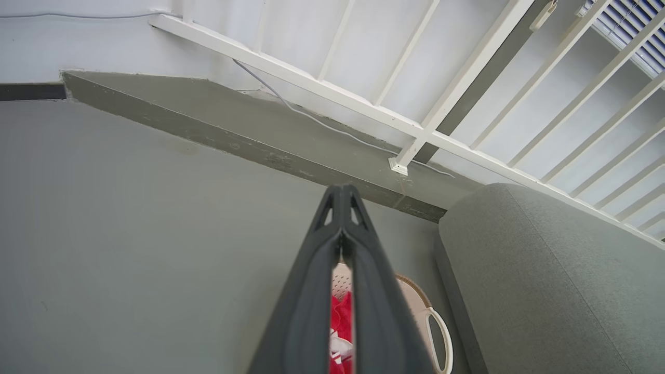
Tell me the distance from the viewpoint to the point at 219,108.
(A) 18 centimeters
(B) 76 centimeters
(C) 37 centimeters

B

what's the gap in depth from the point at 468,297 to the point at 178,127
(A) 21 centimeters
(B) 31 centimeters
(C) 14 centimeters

C

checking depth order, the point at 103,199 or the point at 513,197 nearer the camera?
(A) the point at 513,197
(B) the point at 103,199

B

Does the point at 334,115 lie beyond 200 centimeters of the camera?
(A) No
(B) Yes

A

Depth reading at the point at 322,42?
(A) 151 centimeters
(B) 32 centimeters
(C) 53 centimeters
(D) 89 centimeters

D

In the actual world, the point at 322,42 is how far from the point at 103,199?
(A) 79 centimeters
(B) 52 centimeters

A

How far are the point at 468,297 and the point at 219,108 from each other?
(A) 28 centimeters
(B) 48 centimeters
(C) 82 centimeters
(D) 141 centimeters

C

